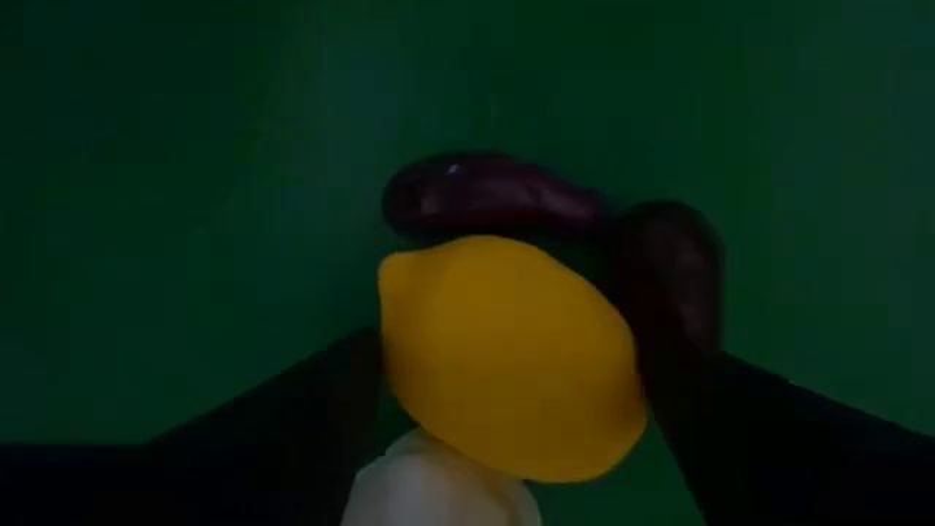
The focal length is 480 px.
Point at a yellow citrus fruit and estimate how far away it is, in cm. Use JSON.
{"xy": [503, 358], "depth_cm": 8.9}
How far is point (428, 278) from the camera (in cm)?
9.4
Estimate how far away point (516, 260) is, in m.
0.094
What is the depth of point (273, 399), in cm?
7.0
